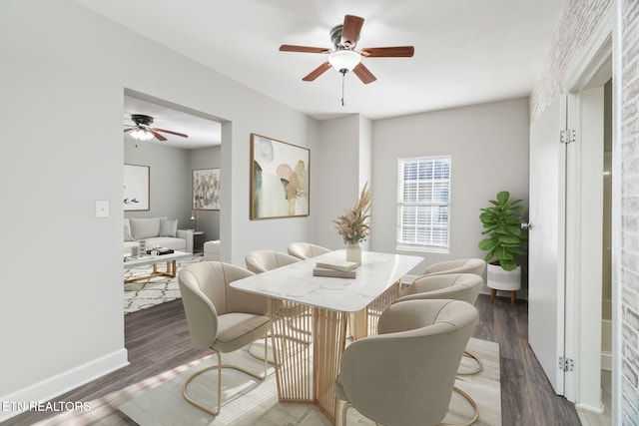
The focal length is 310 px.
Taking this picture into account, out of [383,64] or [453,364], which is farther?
[383,64]

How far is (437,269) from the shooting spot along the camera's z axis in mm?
2650

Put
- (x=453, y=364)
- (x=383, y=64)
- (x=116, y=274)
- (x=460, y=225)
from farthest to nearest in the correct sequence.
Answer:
(x=460, y=225), (x=383, y=64), (x=116, y=274), (x=453, y=364)

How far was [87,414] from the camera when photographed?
182cm

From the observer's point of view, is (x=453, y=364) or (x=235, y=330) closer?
(x=453, y=364)

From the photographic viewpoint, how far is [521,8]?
2.19 metres

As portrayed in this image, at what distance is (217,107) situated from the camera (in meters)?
3.22

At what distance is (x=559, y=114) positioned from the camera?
2023 mm

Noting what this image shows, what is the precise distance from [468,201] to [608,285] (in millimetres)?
2039

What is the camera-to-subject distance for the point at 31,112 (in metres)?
1.91

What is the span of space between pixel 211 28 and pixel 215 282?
198cm

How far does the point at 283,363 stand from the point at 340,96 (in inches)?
125

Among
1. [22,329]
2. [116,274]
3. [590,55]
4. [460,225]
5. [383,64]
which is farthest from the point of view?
[460,225]

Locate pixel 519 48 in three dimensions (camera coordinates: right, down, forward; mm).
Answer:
(1781, -1465, 2734)

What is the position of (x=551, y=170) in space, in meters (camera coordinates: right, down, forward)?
(1.64, -0.30, 2.17)

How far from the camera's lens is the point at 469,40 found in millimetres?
2605

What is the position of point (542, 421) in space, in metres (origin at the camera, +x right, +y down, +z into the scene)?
(1.29, 1.21, 1.78)

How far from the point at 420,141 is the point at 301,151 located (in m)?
1.85

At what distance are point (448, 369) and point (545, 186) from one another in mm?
1836

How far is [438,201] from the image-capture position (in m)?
4.70

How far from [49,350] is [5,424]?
1.32ft

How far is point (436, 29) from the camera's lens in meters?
2.44

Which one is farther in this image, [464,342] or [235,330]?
[235,330]
